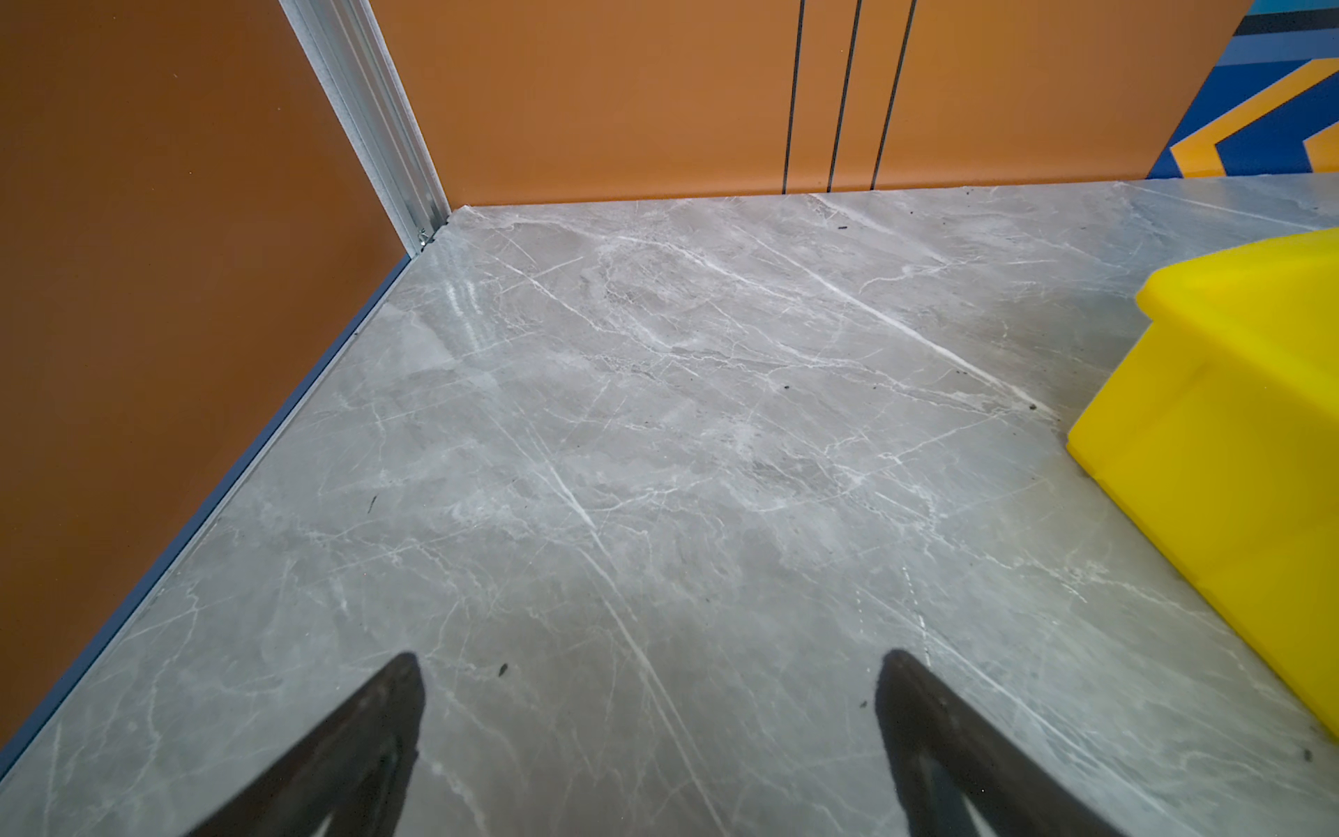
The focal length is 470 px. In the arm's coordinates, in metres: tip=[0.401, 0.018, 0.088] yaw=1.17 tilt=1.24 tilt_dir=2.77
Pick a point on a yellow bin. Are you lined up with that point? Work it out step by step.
Yellow bin: at (1206, 434)
Going straight down, the gripper lands at: (675, 763)
Error right in the picture ≈ 0.177 m
Error up in the picture ≈ 0.067 m
Picture right, in the arm's axes = (cos(yaw), sin(yaw)) = (cos(1.17), sin(1.17)) = (0.390, 0.921)
Picture up, in the arm's axes = (-sin(yaw), cos(yaw)) = (-0.921, 0.390)
Move = error right × picture right + error up × picture up = 0.177 × (0.390, 0.921) + 0.067 × (-0.921, 0.390) = (0.007, 0.189) m
Target = tip + move = (0.401, 0.018) + (0.007, 0.189) = (0.408, 0.207) m
Length of the move = √(0.007² + 0.189²) = 0.189 m
Lined up (within 0.02 m)? 0.189 ≥ 0.02, so no
